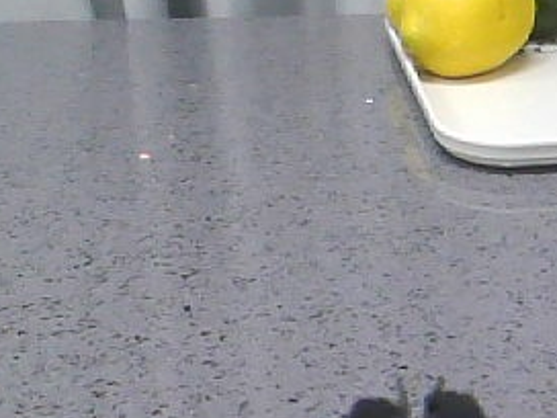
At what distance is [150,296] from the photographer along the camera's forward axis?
33.1 centimetres

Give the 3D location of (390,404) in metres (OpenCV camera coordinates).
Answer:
(0.013, 0.023, 0.117)

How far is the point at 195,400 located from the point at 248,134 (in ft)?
0.72

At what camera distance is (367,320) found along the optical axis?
304 millimetres

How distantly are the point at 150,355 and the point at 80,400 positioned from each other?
0.03 m

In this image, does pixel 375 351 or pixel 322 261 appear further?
pixel 322 261

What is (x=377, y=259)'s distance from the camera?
34.4cm

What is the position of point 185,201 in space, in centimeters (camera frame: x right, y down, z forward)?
(-3.6, -0.3, 40.3)

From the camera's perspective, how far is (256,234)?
0.37m

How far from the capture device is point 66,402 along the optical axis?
0.28 metres

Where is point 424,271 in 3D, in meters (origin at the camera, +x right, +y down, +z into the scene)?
(0.049, 0.021, 0.331)

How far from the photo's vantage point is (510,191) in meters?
0.39

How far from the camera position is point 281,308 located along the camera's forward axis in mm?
315

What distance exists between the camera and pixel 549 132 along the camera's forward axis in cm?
44.5

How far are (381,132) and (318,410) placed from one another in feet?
0.73

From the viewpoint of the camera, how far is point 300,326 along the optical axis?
30.4 cm

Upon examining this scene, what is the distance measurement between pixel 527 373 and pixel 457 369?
19mm

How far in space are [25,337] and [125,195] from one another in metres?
0.11

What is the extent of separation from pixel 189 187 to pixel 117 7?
0.35m
